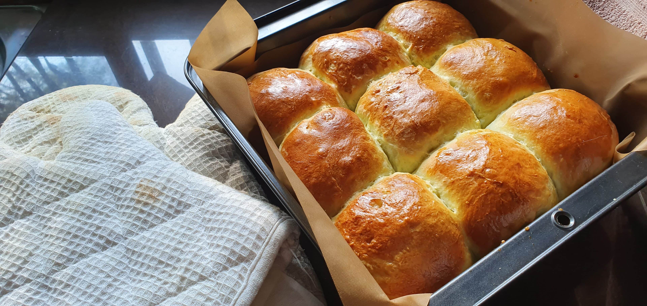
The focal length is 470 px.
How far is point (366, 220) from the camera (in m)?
0.283
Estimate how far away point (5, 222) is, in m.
0.294
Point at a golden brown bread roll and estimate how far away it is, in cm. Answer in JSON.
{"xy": [490, 185], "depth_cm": 29.0}
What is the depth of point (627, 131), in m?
0.347
